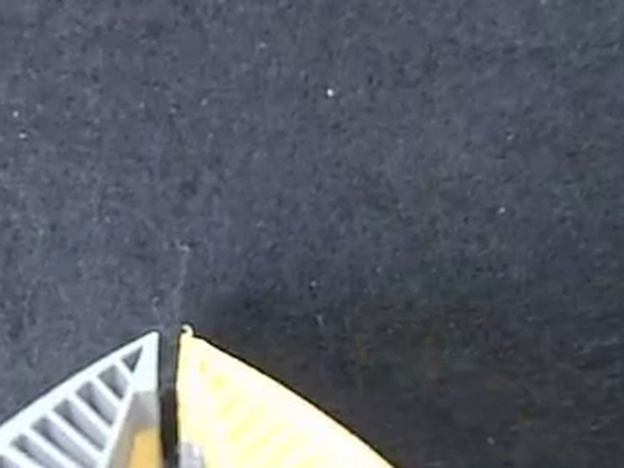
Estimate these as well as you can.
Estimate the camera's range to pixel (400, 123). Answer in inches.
4.9 inches
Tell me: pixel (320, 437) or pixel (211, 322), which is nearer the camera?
pixel (320, 437)
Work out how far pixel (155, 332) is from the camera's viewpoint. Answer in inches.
5.0 inches
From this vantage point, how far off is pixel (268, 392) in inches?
4.4 inches
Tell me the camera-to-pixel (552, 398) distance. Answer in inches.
5.0 inches
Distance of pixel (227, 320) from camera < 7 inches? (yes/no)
yes
